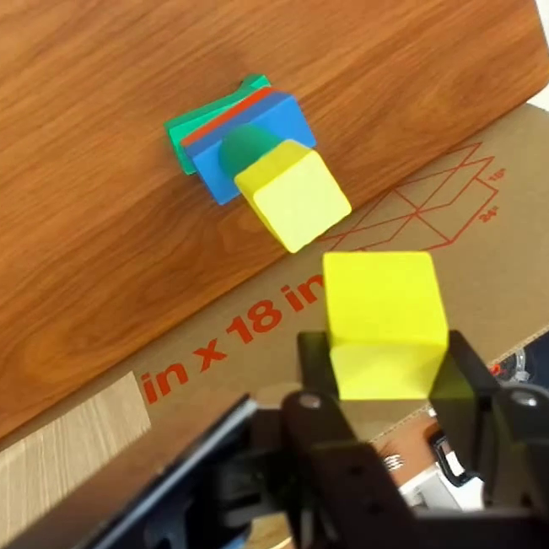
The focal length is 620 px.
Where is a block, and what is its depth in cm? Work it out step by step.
Pixel: (383, 296)
Edges: (385, 252), (385, 399)
Apparent size = 399 - 252 = 147 px
Real size ≈ 4.3 cm
Depth = focal length · real size / apparent size = 620 · 4.3 / 147 = 18.1 cm
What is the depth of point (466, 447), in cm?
14.2
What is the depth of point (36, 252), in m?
0.416
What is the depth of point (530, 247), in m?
0.397
